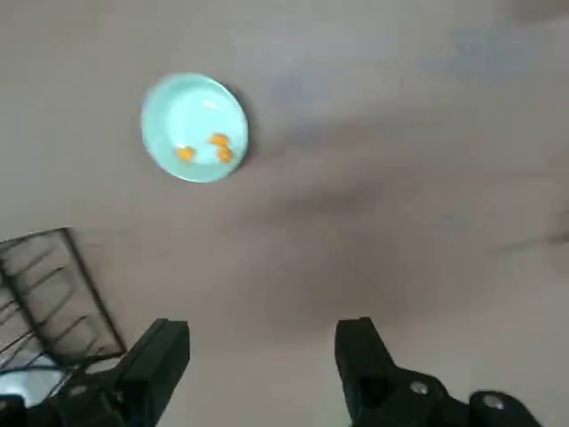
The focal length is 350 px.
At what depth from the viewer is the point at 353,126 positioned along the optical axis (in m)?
0.42

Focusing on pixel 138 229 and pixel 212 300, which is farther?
pixel 212 300

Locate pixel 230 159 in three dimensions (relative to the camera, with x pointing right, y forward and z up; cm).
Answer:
(-7.1, 43.2, 7.2)

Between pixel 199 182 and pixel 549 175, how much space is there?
449 millimetres

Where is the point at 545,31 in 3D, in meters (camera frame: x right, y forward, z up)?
(0.286, 0.378, 0.205)

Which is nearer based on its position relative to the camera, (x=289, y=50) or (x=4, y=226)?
(x=289, y=50)

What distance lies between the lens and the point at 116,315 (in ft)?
1.76

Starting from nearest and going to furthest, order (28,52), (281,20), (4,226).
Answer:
1. (281,20)
2. (28,52)
3. (4,226)

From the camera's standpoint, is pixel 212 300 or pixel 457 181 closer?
pixel 457 181

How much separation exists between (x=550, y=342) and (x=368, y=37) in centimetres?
51.0

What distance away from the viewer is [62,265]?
512 mm

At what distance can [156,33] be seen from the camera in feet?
1.31

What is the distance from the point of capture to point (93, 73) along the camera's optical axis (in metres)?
0.42

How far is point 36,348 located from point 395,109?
0.66m

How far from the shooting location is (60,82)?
0.42 metres

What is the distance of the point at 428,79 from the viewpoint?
401mm

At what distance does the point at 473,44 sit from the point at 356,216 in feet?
0.79

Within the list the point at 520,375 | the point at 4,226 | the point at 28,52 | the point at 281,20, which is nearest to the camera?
the point at 281,20

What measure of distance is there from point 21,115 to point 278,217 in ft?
1.18

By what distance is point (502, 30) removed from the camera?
0.38m

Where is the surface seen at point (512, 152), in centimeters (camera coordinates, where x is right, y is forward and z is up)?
(27.9, 42.3, 8.0)

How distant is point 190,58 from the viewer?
1.336ft
